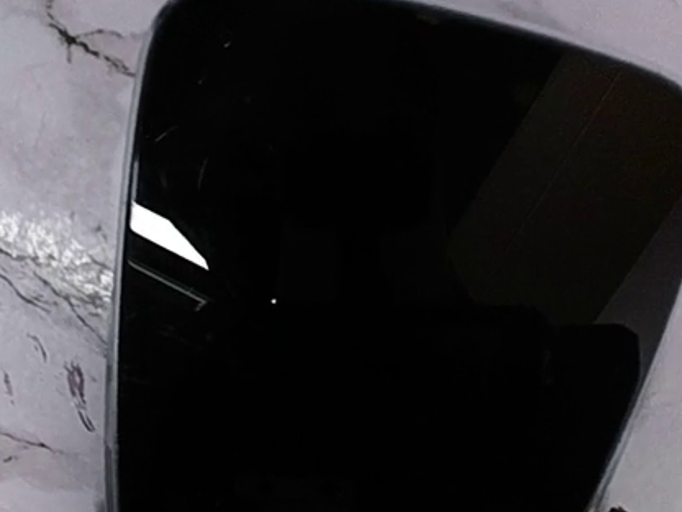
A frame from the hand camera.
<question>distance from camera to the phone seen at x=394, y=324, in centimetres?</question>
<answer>8.1</answer>
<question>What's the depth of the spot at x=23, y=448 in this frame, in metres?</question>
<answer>0.091</answer>
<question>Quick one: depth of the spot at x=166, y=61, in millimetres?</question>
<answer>74</answer>
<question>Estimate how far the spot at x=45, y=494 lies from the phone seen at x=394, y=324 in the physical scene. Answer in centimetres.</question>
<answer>7.5</answer>
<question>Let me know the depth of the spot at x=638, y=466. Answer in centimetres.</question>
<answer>9.0</answer>
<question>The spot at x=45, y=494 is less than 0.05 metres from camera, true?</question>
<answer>no</answer>
